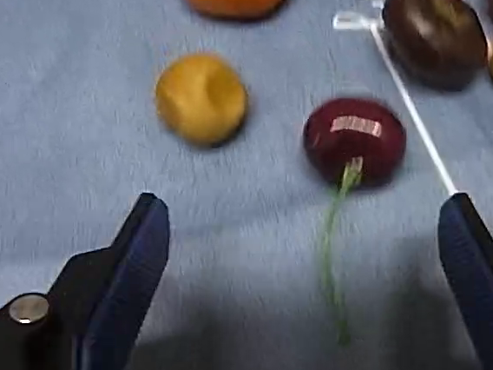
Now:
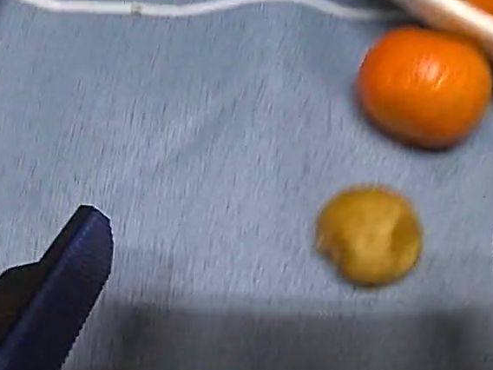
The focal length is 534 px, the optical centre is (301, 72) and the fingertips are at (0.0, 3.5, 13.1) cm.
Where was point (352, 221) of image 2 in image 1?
[173, 85]
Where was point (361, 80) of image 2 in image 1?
out of view
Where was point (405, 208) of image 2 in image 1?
[218, 62]
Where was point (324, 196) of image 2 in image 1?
[157, 77]
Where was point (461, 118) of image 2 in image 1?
out of view
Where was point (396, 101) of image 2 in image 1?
out of view
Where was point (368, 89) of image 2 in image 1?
out of view
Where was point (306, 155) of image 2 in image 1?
[147, 52]
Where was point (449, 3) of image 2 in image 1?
out of view
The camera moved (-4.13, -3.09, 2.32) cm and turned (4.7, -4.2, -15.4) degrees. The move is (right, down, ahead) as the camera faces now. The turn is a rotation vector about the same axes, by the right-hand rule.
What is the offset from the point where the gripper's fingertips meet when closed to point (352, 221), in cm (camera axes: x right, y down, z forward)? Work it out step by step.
Match in image 1: (173, 85)
Lens distortion: small
Corrected for the turn = (173, 85) rotated by (-4.7, 4.2, 15.4) degrees = (208, 99)
Disparity in x = 208 - 352 = -144 px
Pixels from centre = 208 - 301 = -93 px
Depth = (focal length * move right - pixels from centre * move ahead) / disparity = (534 * (-4.13) - (-93) * 2.32) / (-144) = (-2205.42 - (-215.76)) / (-144) = -1989.66 / (-144) = 13.8 cm
Right of the camera: about 1.4 cm
Down from the camera: about 4.0 cm
From the fingertips = (right, down, depth) - fingertips = (1.4, 4.0, 13.8) - (0.0, 3.5, 13.1) = (1.4, 0.5, 0.7) cm
Would closing now pinch that exact spot? maybe
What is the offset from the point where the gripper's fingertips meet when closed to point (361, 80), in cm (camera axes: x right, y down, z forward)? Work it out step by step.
Match in image 1: out of view, so can't triangulate
Depth: about 16.6 cm
Right of the camera = (x - centre x) * depth / focal length = (361 - 301) * 16.6 / 534 = 1.9 cm
Down from the camera = (y - centre y) * depth / focal length = (80 - 72) * 16.6 / 534 = 0.2 cm
From the fingertips = (right, down, depth) - fingertips = (1.9, 0.2, 16.6) - (0.0, 3.5, 13.1) = (1.9, -3.3, 3.5) cm
Would closing now pinch that exact spot? no
